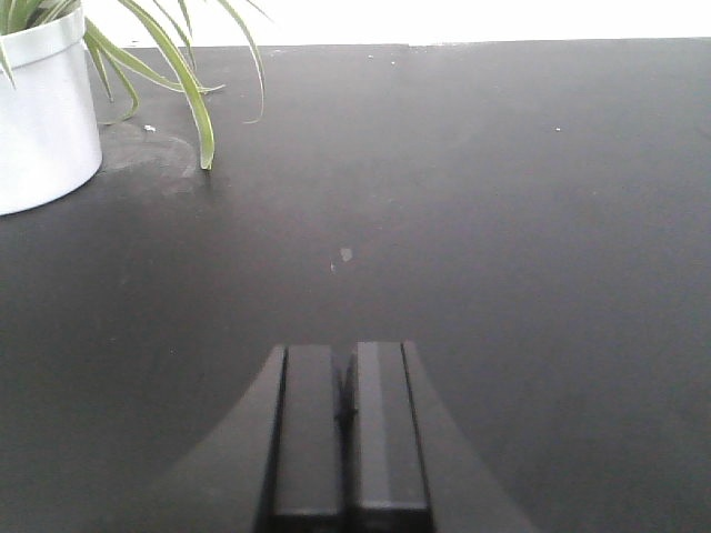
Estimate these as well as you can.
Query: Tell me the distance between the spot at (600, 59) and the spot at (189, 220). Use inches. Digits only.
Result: 21.4
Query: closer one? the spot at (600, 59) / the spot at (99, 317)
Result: spot at (99, 317)
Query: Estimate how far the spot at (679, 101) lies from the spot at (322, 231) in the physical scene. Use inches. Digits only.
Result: 16.5
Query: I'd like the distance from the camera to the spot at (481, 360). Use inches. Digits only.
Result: 11.5
